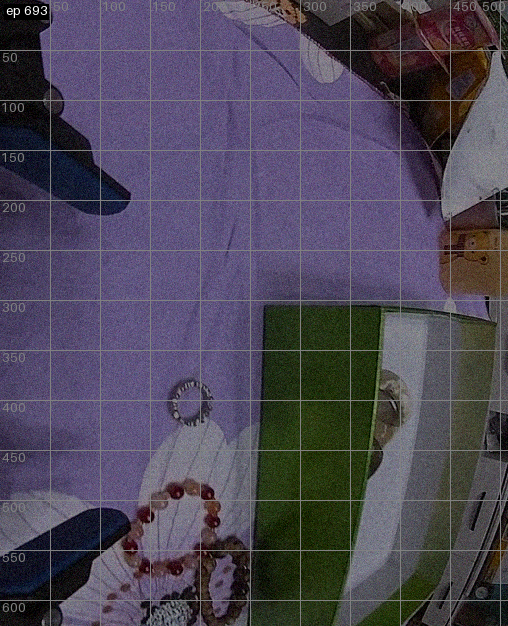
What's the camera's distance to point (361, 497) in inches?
5.3 inches
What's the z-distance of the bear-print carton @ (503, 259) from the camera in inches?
11.2 inches
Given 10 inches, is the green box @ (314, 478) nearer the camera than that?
yes
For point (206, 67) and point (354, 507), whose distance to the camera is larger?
point (206, 67)
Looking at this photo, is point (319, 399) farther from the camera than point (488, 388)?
no
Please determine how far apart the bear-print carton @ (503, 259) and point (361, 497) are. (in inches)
10.9 inches
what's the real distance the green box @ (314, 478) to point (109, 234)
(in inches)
5.7 inches
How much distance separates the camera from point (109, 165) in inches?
5.5 inches
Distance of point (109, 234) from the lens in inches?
5.6 inches
